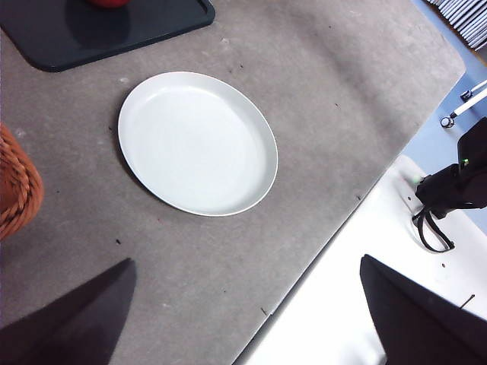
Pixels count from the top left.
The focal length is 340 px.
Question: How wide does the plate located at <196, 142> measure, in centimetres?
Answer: 19 centimetres

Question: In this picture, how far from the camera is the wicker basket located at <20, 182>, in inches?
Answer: 10 inches

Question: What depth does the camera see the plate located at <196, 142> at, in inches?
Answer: 16 inches

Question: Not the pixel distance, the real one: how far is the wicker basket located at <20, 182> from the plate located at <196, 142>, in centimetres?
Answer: 19 centimetres

